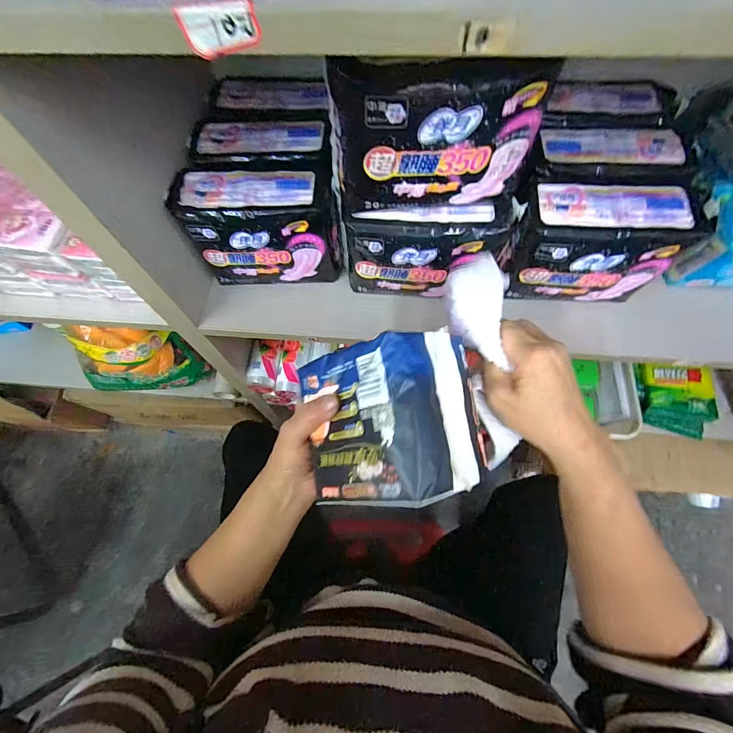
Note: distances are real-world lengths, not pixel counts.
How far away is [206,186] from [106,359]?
0.386m

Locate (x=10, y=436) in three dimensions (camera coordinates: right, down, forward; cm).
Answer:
(-101.2, 19.8, 100.9)

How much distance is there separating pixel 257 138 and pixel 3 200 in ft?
0.953

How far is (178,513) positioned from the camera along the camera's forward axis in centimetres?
105.0

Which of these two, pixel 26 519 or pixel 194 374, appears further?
pixel 26 519

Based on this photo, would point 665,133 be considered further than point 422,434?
Yes

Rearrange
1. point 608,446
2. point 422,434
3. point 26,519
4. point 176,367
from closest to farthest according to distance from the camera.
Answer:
point 422,434, point 608,446, point 176,367, point 26,519

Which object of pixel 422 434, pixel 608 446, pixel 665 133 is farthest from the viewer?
pixel 665 133

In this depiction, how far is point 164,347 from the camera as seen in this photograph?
0.657 m

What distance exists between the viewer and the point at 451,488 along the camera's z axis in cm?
23.9

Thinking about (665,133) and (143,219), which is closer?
(143,219)

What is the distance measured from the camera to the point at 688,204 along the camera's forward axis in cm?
35.7

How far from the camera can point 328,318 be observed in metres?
0.492

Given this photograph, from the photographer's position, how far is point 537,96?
262mm

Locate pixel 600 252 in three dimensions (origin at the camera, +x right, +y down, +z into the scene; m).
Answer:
(0.233, -0.114, 0.367)

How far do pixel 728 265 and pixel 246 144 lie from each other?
21.74 inches

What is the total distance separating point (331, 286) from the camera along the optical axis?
477mm

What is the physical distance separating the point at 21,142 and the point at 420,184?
28.6 cm

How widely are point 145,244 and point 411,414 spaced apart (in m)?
0.309

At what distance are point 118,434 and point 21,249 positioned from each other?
0.815 meters

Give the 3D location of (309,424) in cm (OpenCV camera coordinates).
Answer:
(-4.5, 4.6, 28.2)

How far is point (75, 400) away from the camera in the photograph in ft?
2.803

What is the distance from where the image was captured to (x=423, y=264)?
0.392 m
